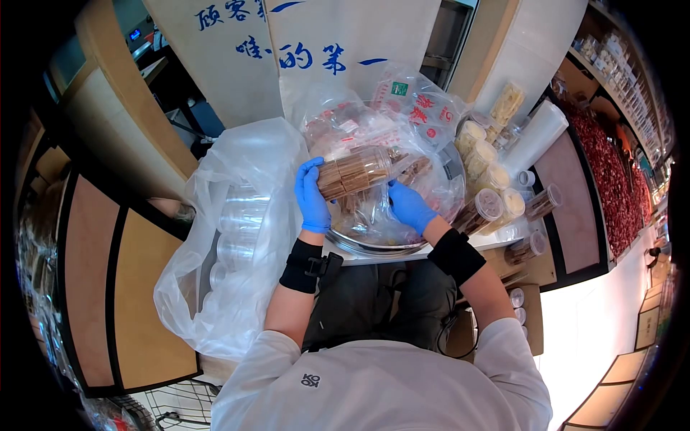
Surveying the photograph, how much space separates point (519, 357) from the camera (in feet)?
0.643

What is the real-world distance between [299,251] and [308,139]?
30.5cm

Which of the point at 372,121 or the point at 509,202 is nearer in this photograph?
the point at 509,202

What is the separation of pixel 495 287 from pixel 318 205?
1.168ft

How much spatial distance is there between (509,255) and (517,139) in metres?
0.389

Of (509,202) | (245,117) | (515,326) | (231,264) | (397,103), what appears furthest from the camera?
(245,117)

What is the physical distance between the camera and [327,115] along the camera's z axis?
1.883 ft

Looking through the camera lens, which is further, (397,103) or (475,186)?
(397,103)

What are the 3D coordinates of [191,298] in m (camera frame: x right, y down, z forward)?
(-0.348, 0.187, 0.366)

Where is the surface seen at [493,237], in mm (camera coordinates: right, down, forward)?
(414, 69, 533)

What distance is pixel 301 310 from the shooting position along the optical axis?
1.232 feet

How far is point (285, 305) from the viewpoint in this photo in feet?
1.210

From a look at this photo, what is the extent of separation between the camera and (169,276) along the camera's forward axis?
0.213 m

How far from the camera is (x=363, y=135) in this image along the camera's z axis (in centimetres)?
61.3

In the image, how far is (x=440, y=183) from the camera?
57.8 cm

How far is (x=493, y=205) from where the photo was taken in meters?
0.413

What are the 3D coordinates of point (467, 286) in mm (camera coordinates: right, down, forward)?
(225, 138, 359)

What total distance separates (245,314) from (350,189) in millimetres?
298

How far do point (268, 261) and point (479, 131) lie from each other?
0.628m

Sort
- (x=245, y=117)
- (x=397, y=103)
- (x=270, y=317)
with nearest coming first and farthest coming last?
(x=270, y=317), (x=397, y=103), (x=245, y=117)

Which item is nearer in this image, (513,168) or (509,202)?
(509,202)

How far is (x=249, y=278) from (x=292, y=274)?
8.3cm

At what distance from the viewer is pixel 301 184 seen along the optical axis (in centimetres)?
38.3
